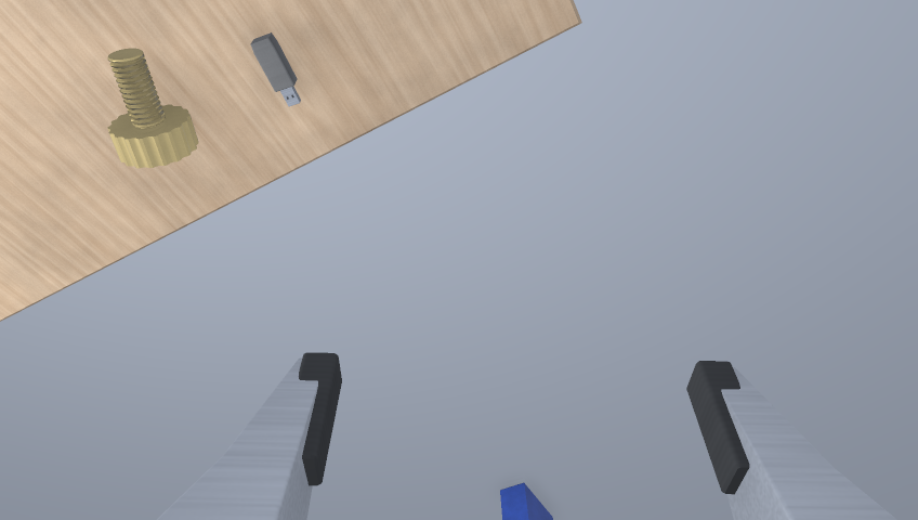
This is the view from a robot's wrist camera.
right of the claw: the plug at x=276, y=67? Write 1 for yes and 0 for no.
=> 0
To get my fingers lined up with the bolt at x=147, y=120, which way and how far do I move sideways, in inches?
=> 8.0 in left
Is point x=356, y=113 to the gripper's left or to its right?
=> Left
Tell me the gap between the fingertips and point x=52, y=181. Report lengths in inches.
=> 17.3 in
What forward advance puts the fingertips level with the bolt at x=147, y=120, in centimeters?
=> 26.3 cm
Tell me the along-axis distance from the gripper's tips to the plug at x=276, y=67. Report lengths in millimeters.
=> 286 mm
